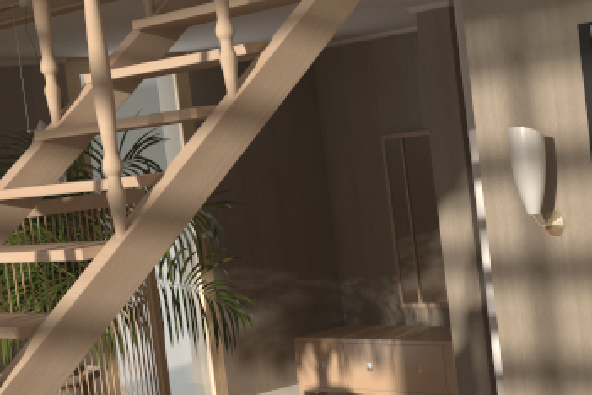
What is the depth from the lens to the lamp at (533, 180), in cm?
461.8
